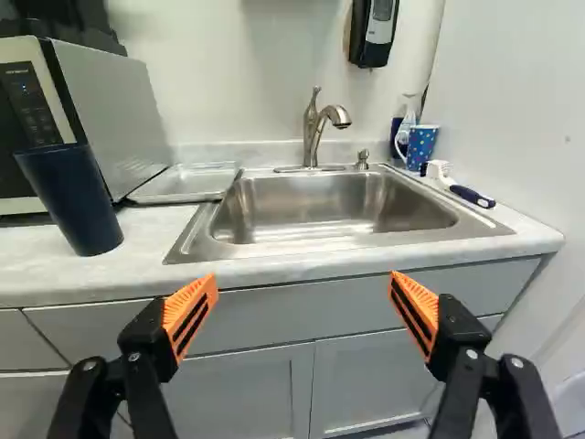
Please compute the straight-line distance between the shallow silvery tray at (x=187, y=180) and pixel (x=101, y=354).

0.501m.

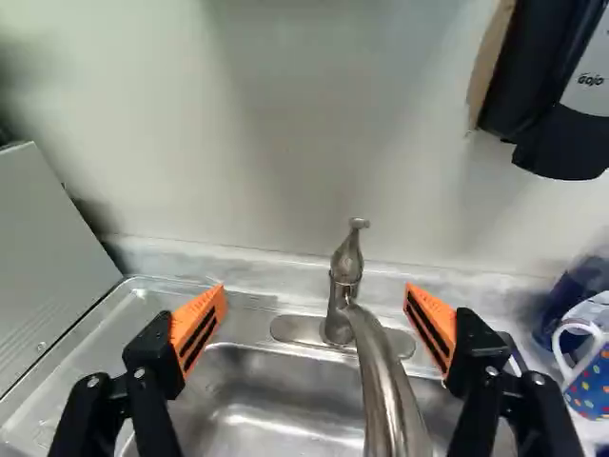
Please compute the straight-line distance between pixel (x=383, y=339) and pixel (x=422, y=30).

0.321m.

